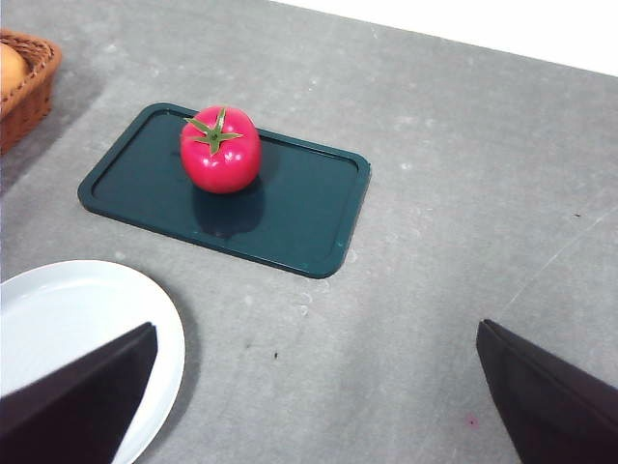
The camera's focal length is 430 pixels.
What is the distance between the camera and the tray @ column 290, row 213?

43.7 centimeters

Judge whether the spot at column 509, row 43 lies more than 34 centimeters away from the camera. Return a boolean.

true

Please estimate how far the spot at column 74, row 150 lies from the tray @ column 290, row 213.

24.6 centimeters

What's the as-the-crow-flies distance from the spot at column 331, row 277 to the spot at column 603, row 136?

41.0 centimeters

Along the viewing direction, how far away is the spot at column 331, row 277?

40.2 centimeters

